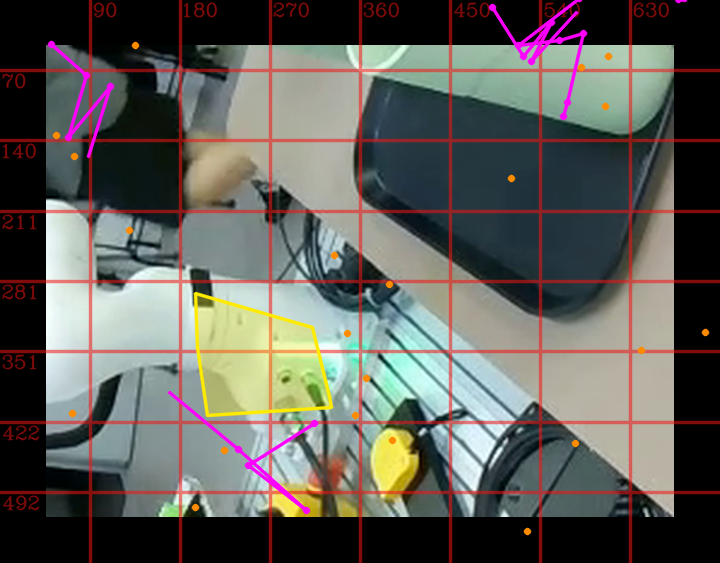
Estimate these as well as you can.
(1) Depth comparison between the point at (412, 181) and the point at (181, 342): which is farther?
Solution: The point at (181, 342)
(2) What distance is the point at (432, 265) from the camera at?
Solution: 24 in
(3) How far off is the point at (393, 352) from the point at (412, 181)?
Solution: 9 in
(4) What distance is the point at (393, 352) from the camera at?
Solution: 33 in
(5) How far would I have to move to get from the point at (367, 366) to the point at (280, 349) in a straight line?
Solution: 4 in
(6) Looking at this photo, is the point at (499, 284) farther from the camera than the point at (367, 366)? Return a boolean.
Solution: False
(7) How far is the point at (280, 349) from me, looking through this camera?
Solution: 35 in
